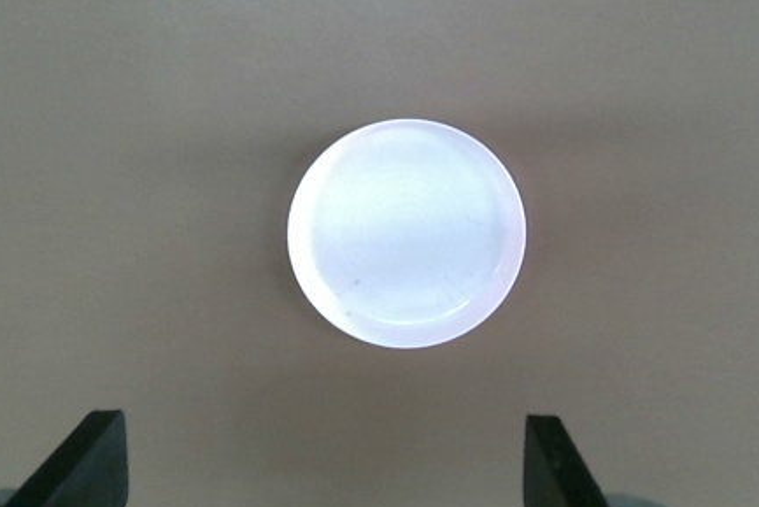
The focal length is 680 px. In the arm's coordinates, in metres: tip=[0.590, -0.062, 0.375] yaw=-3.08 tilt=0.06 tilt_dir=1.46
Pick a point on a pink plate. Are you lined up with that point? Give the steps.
Pink plate: pixel (409, 232)
Where the gripper would land: (362, 175)
Gap right in the picture ≈ 0.037 m
Gap up in the picture ≈ -0.046 m
Picture right, in the arm's axes = (cos(yaw), sin(yaw)) = (cos(-3.08), sin(-3.08)) = (-0.998, -0.062)
Picture up, in the arm's axes = (-sin(yaw), cos(yaw)) = (0.062, -0.998)
Move = gap right × picture right + gap up × picture up = 0.037 × (-0.998, -0.062) + (-0.046) × (0.062, -0.998) = (-0.040, 0.044) m
Goal = tip + move = (0.590, -0.062) + (-0.040, 0.044) = (0.550, -0.018) m
Length of the move = √((-0.040)² + 0.044²) = 0.059 m
Lined up (within 0.02 m)? 0.059 ≥ 0.02, so no
